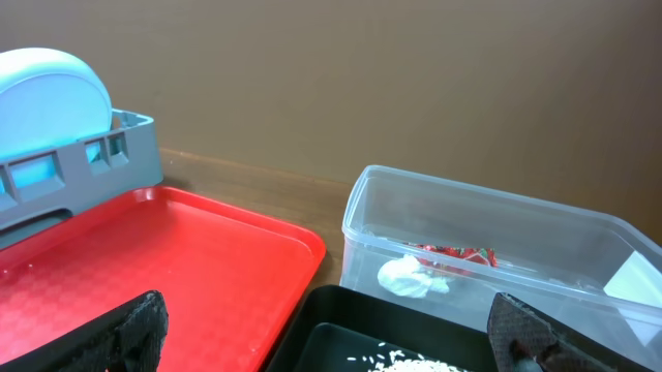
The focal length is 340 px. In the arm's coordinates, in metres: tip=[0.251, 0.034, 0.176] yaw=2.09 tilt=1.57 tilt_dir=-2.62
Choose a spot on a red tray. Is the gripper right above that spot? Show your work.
Red tray: at (229, 259)
Spot straight below the gripper: below the image
Gap right in the image ≈ -0.093 m
Gap up in the image ≈ 0.247 m
Image right, in the arm's axes = (cos(yaw), sin(yaw)) = (cos(2.09), sin(2.09)) = (-0.496, 0.868)
Image up, in the arm's axes = (-sin(yaw), cos(yaw)) = (-0.868, -0.496)
Move = gap right · image right + gap up · image up = -0.093 · (-0.496, 0.868) + 0.247 · (-0.868, -0.496) = (-0.168, -0.203) m
Target = tip + move = (0.251, 0.034) + (-0.168, -0.203) = (0.083, -0.169) m
Distance to move = √((-0.168)² + (-0.203)²) = 0.264 m
Lined up (within 0.02 m)? 0.264 ≥ 0.02, so no
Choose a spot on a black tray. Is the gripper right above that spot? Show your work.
Black tray: at (345, 320)
Spot straight below the gripper: below the image
Gap right in the image ≈ 0.041 m
Gap up in the image ≈ 0.168 m
Image right, in the arm's axes = (cos(yaw), sin(yaw)) = (cos(2.09), sin(2.09)) = (-0.496, 0.868)
Image up, in the arm's axes = (-sin(yaw), cos(yaw)) = (-0.868, -0.496)
Move = gap right · image right + gap up · image up = 0.041 · (-0.496, 0.868) + 0.168 · (-0.868, -0.496) = (-0.166, -0.048) m
Target = tip + move = (0.251, 0.034) + (-0.166, -0.048) = (0.085, -0.014) m
Distance to move = √((-0.166)² + (-0.048)²) = 0.173 m
Lined up (within 0.02 m)? 0.173 ≥ 0.02, so no
